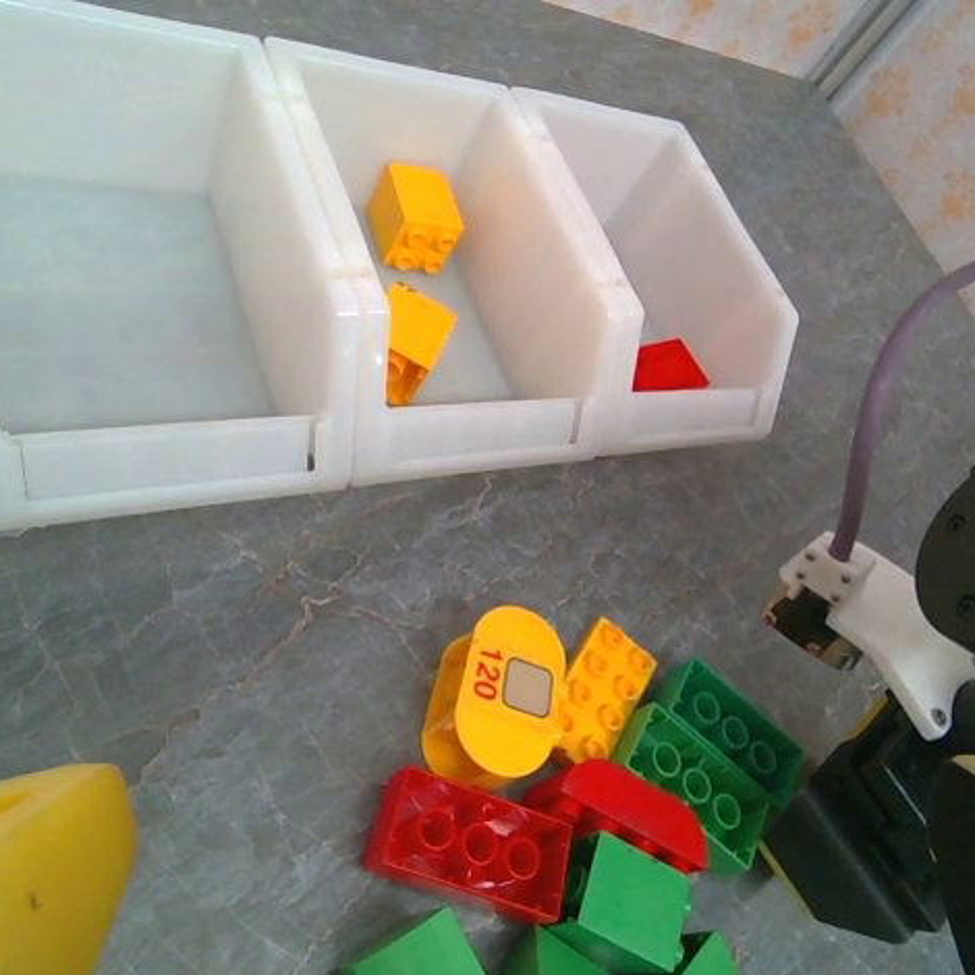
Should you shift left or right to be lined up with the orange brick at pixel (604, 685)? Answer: right
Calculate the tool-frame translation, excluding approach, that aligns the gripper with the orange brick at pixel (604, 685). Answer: 3.3 centimeters right; 14.2 centimeters down
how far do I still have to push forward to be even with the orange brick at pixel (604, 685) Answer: roughly 20.0 centimeters
